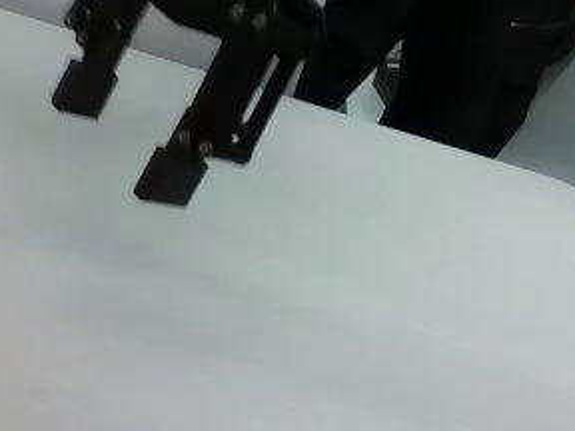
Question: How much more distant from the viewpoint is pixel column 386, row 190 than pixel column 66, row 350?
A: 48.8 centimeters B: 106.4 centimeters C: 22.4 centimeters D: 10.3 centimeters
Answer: C: 22.4 centimeters

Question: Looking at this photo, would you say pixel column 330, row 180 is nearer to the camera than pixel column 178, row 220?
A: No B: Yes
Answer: A: No

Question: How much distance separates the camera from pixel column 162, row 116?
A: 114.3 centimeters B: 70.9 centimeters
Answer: B: 70.9 centimeters

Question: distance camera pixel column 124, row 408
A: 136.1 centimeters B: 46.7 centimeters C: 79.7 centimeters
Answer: B: 46.7 centimeters

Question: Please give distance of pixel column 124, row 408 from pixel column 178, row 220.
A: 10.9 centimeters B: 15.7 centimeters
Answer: B: 15.7 centimeters

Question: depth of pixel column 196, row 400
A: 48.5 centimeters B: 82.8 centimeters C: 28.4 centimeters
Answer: A: 48.5 centimeters

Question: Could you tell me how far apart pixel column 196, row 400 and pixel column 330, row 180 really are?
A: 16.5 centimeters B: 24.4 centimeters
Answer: B: 24.4 centimeters

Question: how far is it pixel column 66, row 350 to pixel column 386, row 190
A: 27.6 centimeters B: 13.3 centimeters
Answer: A: 27.6 centimeters

